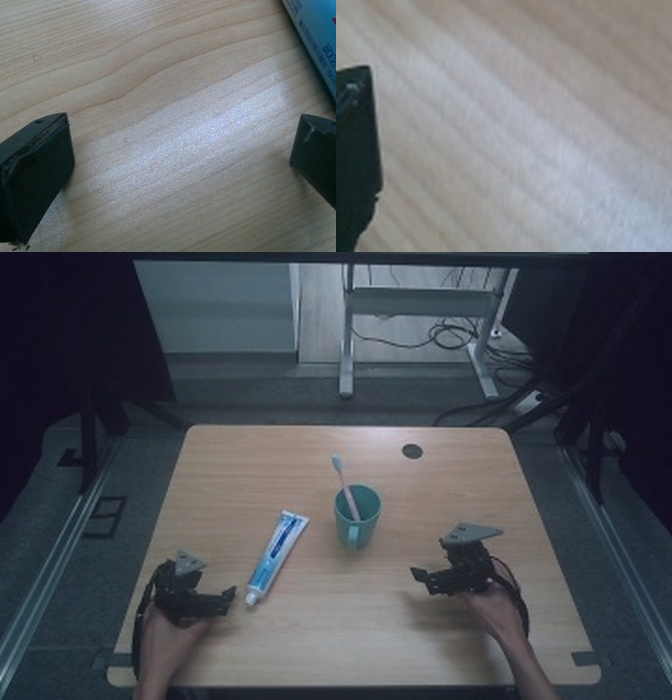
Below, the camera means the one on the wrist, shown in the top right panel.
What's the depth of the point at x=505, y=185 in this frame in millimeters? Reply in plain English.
Roughly 148 mm from the viewpoint.
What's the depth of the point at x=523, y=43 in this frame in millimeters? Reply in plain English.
Roughly 164 mm from the viewpoint.
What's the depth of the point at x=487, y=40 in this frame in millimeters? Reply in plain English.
Roughly 166 mm from the viewpoint.
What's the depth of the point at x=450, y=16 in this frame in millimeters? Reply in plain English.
Roughly 170 mm from the viewpoint.
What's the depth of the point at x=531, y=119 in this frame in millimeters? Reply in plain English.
Roughly 155 mm from the viewpoint.
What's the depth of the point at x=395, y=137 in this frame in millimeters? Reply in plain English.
Roughly 156 mm from the viewpoint.
